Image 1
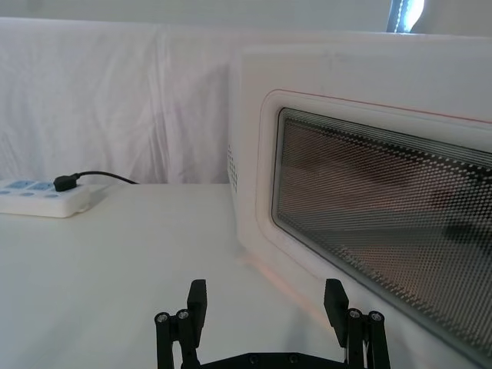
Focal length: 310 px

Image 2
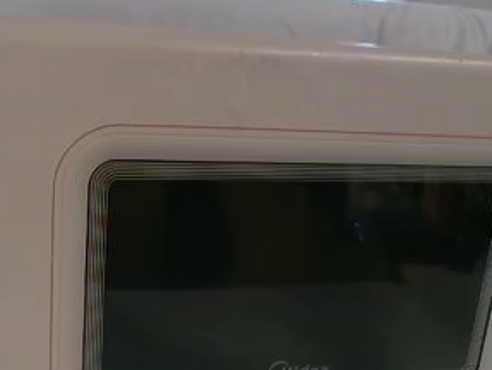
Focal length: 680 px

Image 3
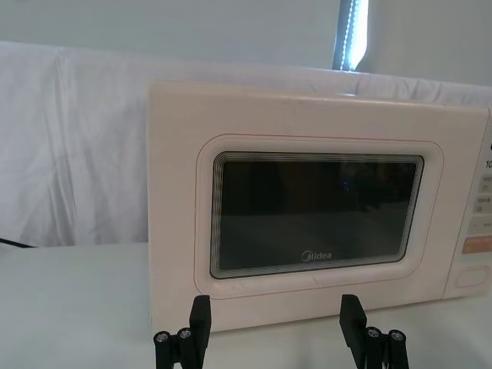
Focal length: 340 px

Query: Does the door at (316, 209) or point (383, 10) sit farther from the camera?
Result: point (383, 10)
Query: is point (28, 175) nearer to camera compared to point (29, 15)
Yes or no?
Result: yes
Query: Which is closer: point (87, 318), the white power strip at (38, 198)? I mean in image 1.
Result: point (87, 318)
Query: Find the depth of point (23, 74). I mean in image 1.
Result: 0.578 metres
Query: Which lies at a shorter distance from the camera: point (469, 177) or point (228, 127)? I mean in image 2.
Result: point (228, 127)
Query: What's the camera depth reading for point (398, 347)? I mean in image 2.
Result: 0.366 metres
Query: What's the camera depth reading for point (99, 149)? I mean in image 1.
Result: 0.636 metres
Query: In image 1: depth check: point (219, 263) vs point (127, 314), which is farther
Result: point (219, 263)
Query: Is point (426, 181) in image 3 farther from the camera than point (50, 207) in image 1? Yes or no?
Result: no
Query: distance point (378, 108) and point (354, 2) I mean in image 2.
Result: 0.385 metres
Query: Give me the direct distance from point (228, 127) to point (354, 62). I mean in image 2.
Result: 0.065 metres
